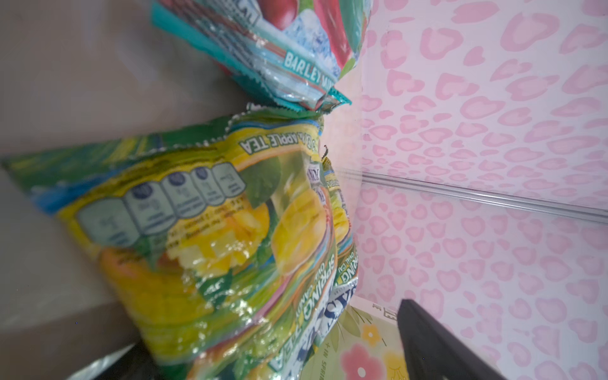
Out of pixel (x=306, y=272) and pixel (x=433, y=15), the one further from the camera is pixel (x=433, y=15).
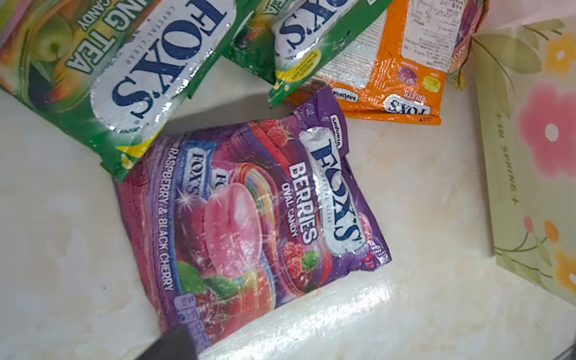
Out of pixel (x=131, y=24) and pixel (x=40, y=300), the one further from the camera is pixel (x=40, y=300).
